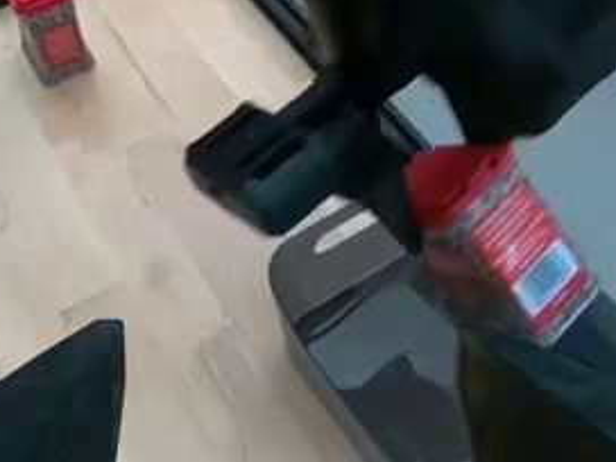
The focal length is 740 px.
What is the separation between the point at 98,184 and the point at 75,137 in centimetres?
5.2

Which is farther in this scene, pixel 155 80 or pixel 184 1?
pixel 184 1

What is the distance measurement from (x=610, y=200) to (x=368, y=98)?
1429 mm

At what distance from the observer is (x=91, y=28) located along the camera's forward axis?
60.3cm

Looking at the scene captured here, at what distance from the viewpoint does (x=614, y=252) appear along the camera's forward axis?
4.906 feet

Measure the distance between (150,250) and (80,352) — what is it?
16.07 inches

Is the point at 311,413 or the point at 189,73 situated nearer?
the point at 311,413

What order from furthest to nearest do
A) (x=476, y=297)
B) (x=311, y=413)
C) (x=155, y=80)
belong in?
(x=155, y=80)
(x=311, y=413)
(x=476, y=297)

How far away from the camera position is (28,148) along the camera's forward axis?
53.0cm

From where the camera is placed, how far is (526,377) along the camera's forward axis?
0.09m

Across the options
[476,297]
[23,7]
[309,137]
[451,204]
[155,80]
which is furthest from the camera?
[155,80]

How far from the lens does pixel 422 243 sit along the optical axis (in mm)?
317

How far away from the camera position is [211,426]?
1.387 ft

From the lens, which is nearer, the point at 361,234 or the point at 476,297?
the point at 476,297

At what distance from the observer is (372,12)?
23.6 centimetres

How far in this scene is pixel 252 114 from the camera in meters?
0.26

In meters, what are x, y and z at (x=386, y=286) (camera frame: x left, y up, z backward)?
(-0.048, -0.035, -0.474)

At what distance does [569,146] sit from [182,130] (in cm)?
128.1

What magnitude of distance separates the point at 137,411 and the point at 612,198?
1.36 metres

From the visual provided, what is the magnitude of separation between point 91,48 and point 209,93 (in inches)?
4.55

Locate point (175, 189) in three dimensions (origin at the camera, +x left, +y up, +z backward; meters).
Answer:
(0.095, 0.030, -0.514)

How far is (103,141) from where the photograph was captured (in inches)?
21.08

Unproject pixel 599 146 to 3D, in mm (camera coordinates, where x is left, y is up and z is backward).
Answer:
(-616, 184, -1643)
